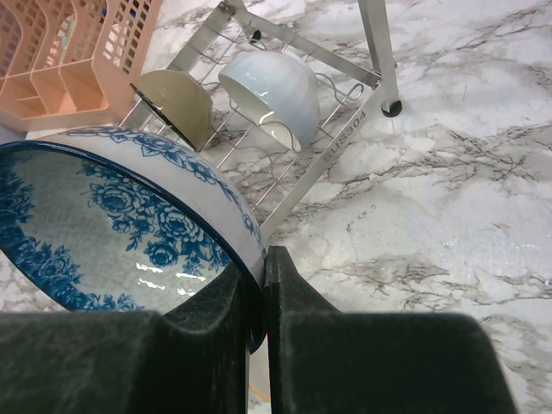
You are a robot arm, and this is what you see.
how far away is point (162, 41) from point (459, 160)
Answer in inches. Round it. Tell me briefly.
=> The distance of point (459, 160) from point (162, 41) is about 21in.
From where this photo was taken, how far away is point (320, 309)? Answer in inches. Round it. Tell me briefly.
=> In this image, the depth of point (320, 309) is roughly 3in.
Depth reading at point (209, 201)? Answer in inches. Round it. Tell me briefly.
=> The distance between the lens and point (209, 201) is 4in.
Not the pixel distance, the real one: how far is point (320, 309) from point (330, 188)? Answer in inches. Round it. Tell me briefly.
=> The direct distance between point (320, 309) and point (330, 188) works out to 13in.
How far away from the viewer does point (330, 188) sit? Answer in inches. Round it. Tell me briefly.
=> Point (330, 188) sits 16in from the camera.
